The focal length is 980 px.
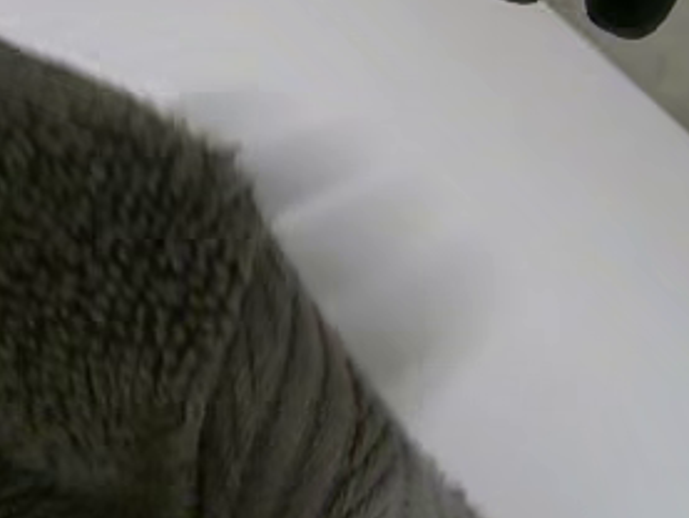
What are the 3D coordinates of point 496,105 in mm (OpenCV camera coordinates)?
(66, -68, 440)

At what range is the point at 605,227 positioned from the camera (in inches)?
16.78

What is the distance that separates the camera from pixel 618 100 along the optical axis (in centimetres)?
51.5

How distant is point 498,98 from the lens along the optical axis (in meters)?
0.45

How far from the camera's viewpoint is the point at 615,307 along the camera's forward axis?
1.293 feet

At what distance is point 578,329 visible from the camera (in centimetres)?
37.1

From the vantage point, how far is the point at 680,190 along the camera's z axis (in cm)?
48.5

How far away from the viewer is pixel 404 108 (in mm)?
399

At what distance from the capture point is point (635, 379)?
0.37 meters

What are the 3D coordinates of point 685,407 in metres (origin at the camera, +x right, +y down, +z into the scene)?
(0.124, 0.054, 0.377)

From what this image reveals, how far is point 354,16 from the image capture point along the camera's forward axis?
420 mm
